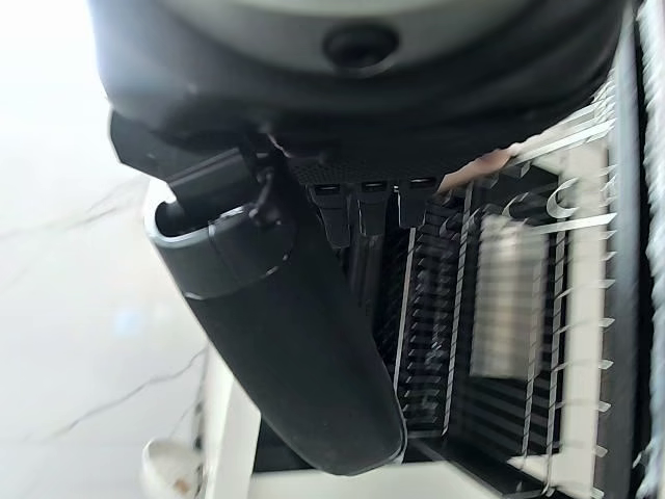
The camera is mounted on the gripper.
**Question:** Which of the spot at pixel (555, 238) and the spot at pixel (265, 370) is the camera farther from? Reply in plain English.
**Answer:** The spot at pixel (555, 238), it's more distant.

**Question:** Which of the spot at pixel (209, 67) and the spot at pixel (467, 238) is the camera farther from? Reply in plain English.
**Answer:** The spot at pixel (467, 238), it's more distant.

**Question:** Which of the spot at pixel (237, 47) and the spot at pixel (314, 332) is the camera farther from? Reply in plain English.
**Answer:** The spot at pixel (314, 332), it's more distant.

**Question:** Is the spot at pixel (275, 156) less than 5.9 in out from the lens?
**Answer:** Yes.

